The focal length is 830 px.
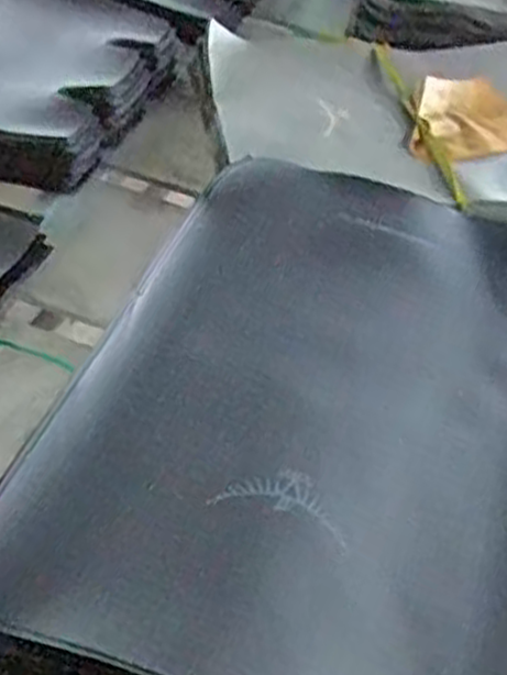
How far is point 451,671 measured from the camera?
448mm

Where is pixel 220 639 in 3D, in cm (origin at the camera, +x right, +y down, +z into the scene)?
(-1.8, 16.5, 44.6)

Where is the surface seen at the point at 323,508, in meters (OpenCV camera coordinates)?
(0.044, 0.107, 0.512)

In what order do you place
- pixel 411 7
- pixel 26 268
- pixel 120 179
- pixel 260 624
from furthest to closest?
pixel 411 7 → pixel 120 179 → pixel 26 268 → pixel 260 624

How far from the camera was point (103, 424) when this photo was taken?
53.0cm

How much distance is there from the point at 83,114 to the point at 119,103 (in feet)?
0.18

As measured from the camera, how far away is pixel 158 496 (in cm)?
50.5

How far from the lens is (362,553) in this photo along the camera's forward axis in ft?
1.63

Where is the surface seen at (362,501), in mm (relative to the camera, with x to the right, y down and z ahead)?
(69, 104, 520)

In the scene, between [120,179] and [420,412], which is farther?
[120,179]

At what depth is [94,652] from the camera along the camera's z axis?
42.9 cm

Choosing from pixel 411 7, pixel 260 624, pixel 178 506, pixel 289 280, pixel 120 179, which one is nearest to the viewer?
pixel 260 624

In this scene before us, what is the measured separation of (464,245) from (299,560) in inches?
13.69

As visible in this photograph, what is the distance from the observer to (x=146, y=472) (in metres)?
0.52

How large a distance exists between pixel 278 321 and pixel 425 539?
20.1 centimetres

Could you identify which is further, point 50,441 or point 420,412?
point 420,412

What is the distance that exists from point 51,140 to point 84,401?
0.37 meters

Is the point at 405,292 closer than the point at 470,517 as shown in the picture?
No

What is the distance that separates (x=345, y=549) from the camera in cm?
49.7

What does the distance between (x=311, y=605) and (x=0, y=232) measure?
1.574 ft

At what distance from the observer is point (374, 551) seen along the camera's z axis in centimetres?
49.7

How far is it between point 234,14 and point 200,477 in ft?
2.69

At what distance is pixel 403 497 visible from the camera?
1.729 ft
